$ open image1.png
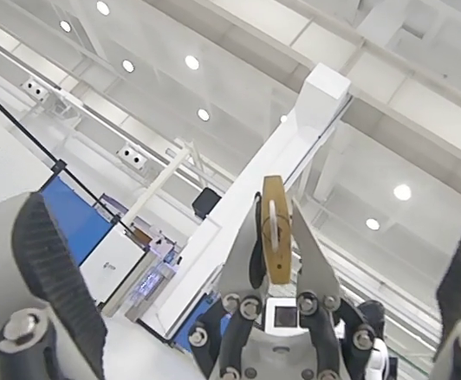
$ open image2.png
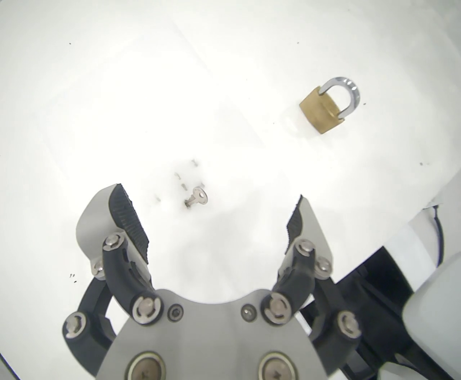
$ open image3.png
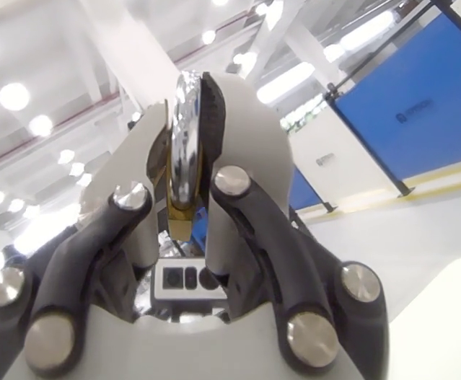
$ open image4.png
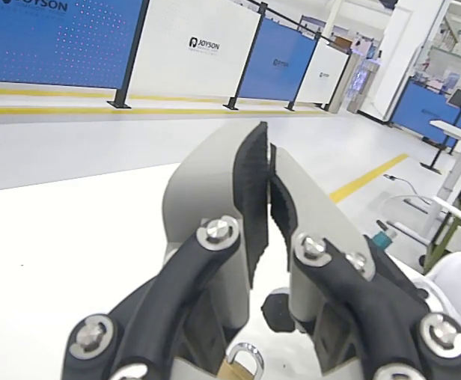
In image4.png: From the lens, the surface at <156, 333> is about 0.09 meters away.
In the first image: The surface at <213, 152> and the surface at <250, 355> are 7.36 meters apart.
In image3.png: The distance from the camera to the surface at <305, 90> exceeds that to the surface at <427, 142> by 4.03 meters.
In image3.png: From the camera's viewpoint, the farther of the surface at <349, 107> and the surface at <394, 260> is the surface at <349, 107>.
